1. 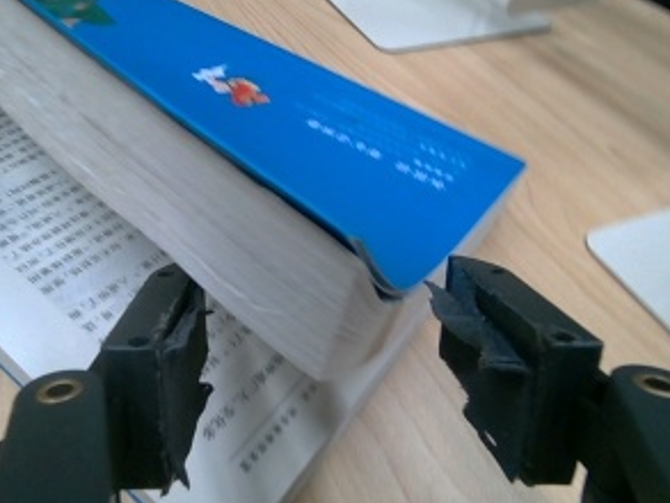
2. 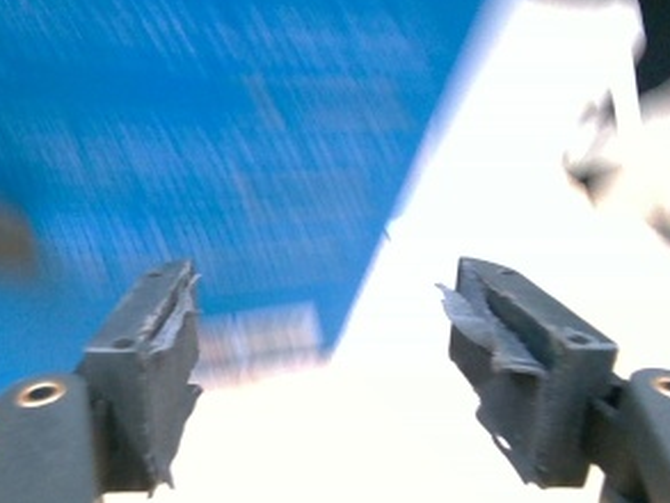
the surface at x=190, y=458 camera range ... 213 mm
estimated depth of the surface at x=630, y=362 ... 320 mm
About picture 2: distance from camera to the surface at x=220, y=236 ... 183 mm
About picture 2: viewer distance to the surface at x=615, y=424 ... 69 mm
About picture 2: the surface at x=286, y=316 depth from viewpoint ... 228 mm
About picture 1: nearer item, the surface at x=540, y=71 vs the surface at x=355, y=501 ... the surface at x=355, y=501
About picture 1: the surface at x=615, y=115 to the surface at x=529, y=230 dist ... 119 mm
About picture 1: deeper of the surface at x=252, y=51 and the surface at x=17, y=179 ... the surface at x=252, y=51
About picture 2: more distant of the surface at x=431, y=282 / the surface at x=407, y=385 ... the surface at x=431, y=282
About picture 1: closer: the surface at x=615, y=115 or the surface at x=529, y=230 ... the surface at x=529, y=230
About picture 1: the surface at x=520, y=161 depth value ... 190 mm
